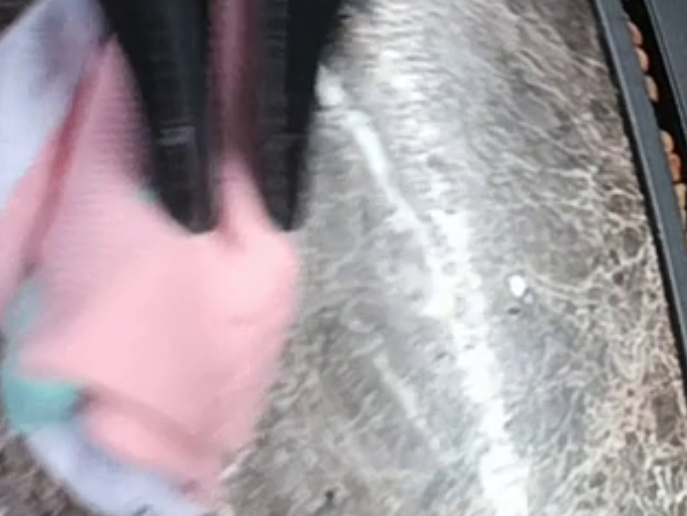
**Question:** How far is the black rail located at x=668, y=250 from me, looking through this camera? No need to be exact.
**Answer:** Its depth is about 19 cm.

**Question:** Depth of the surface at x=482, y=298 minus depth of the surface at x=165, y=497? No need to be exact.
**Answer:** I'd say 4 cm.

**Question:** Is it the surface at x=138, y=512 or the surface at x=338, y=221 that's closer to the camera?
**Answer:** That's the surface at x=138, y=512.

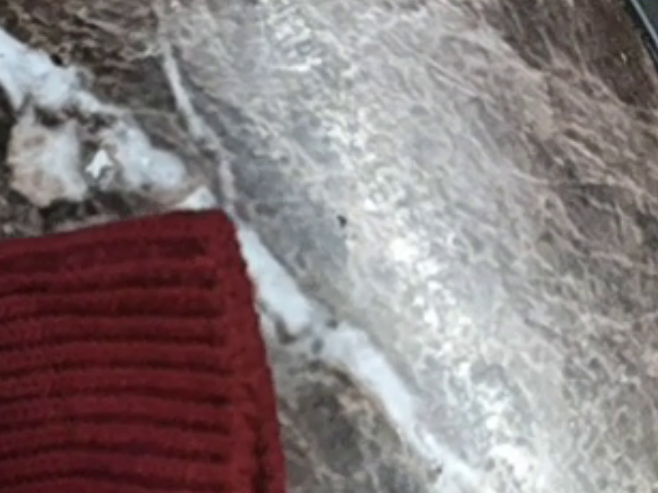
**Question:** How far is the marble table located at x=489, y=314 from me, looking through this camera? No need to be exact.
**Answer:** Its depth is about 11 cm.

**Question:** Is it the surface at x=526, y=326 or the surface at x=238, y=294 that's closer to the camera?
**Answer:** That's the surface at x=238, y=294.

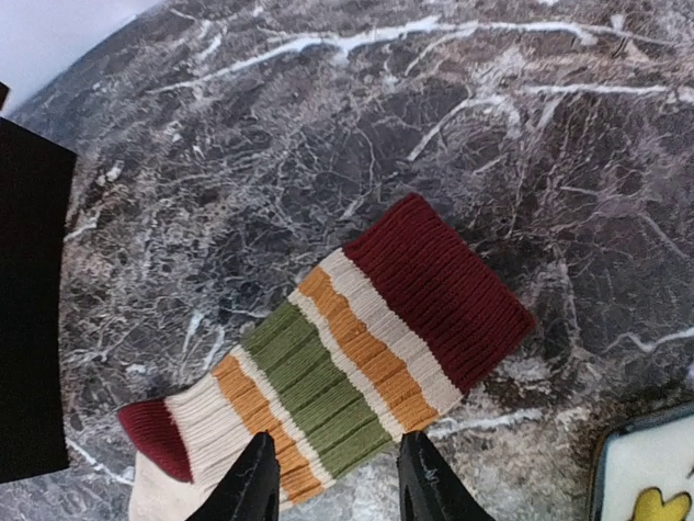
**Question:** How far is the surface at x=400, y=117 from me, looking through this camera? No need to be exact.
**Answer:** Its depth is about 17 cm.

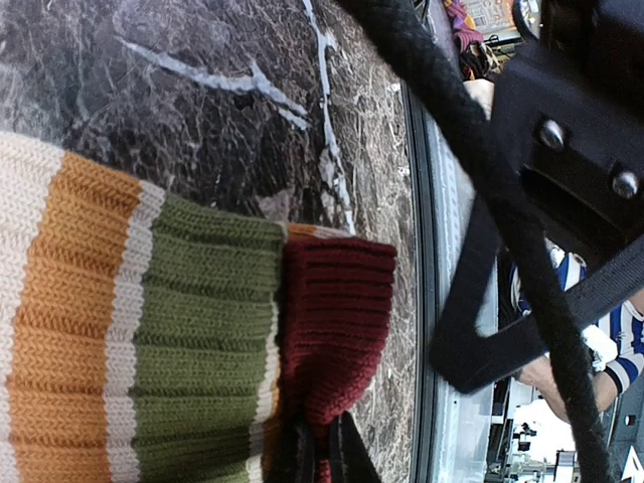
**Question:** How far is the tan sock located at x=151, y=332 from me, looking through this camera? No need to be exact.
**Answer:** Its depth is about 6 cm.

